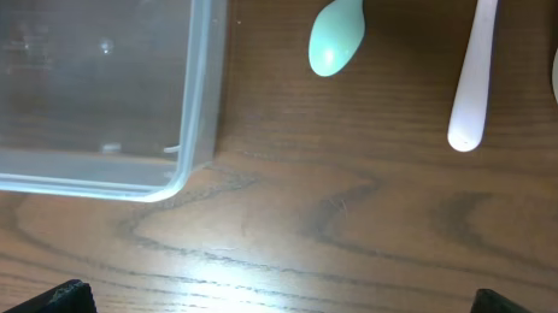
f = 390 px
Prompt: Tell me how far into the scene the spot at pixel x=374, y=213 sits, measured from the camera.
Response: 10.7 in

Prompt: Is the spot at pixel x=505, y=243 less than 5 in from the camera? True or false?
Response: false

Prompt: What's the depth to the spot at pixel x=542, y=152?
Response: 10.3 in

